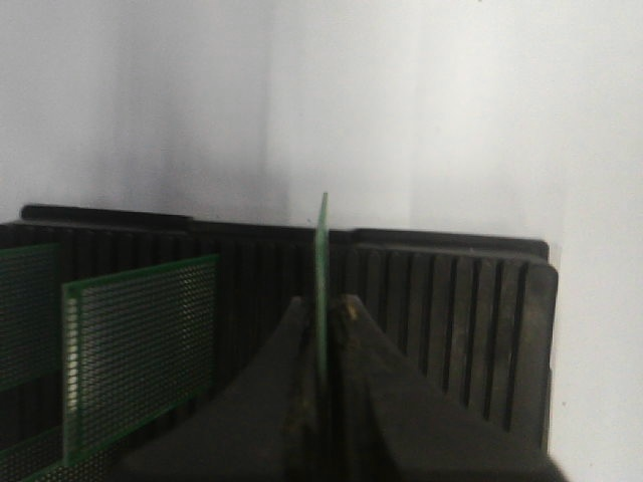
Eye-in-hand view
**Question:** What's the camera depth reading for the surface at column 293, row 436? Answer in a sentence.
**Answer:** It's roughly 67 mm from the lens.

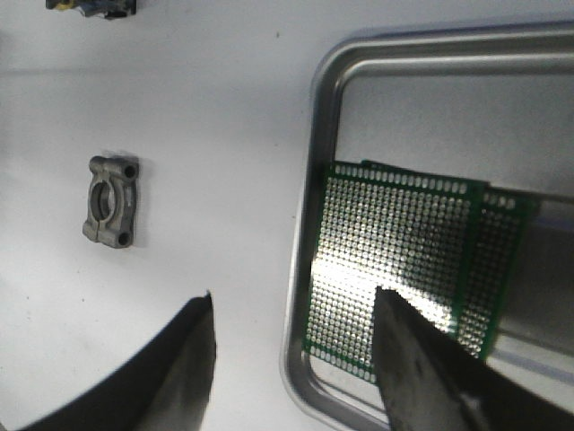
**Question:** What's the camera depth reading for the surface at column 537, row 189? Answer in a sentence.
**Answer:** It's roughly 134 mm from the lens.

